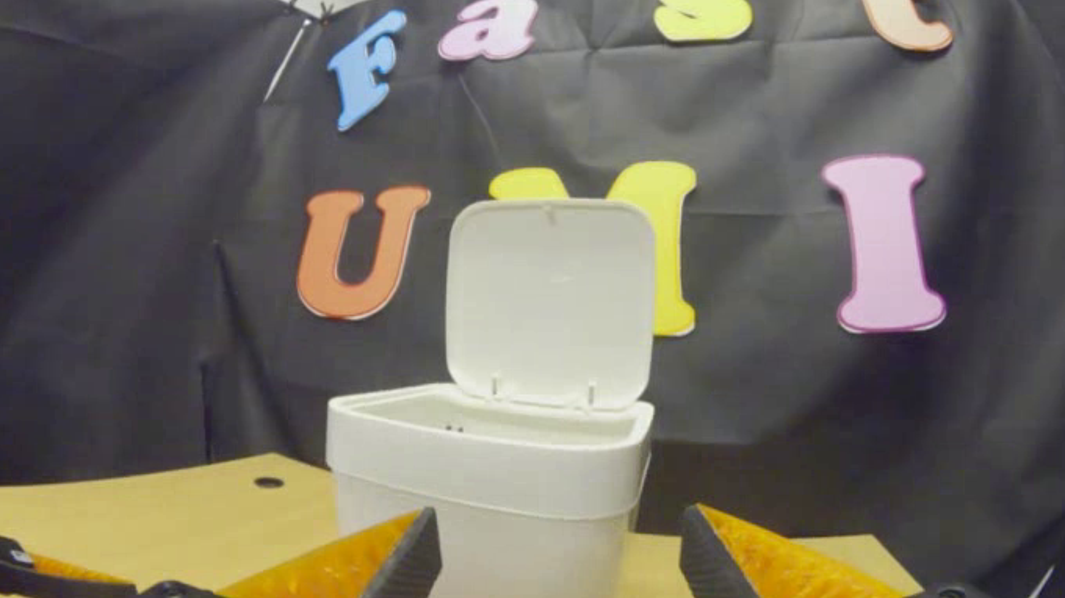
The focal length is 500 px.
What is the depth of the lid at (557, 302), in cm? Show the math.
Real size: about 19.1 cm
Edge pixels: (446, 299), (651, 306)
Size in pixels = sqrt((651 - 446)^2 + (306 - 299)^2) = 205 px
Depth = focal length * real size / size in pixels = 500 * 19.1 / 205 = 46.6 cm
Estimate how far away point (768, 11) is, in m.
0.743
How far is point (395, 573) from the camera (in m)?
0.103
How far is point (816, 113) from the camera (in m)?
0.694
